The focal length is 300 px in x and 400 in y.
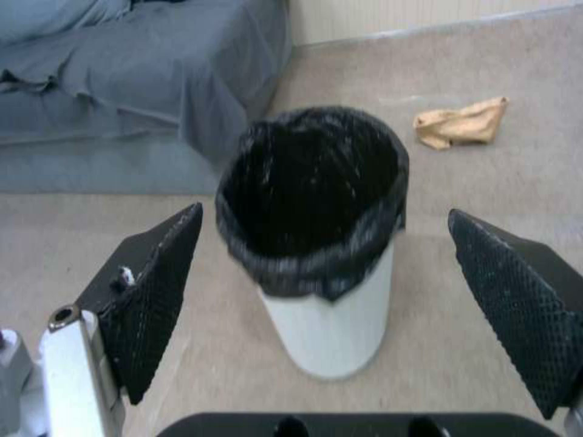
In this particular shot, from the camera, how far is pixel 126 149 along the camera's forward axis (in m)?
0.84

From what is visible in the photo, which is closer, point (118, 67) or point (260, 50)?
point (118, 67)

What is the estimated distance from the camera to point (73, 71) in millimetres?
767

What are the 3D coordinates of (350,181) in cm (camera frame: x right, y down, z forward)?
(9.6, -5.2, 48.8)

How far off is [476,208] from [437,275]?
16.9cm

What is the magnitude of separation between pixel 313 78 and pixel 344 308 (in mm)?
928

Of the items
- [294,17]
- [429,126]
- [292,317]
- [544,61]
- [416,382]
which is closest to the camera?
[292,317]

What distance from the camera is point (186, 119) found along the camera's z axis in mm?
678

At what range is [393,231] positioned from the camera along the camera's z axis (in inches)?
12.17

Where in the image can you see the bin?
[322,243]

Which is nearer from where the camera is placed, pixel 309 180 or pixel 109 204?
pixel 309 180

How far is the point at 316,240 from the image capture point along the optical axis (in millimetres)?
570

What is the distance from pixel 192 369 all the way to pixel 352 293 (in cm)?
37.1

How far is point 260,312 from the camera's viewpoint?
593mm

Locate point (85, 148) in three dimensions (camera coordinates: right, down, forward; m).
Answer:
(-0.622, -0.170, 0.886)

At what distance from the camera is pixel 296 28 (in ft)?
4.26

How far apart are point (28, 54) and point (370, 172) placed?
49.03 inches

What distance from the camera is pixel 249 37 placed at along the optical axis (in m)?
0.85
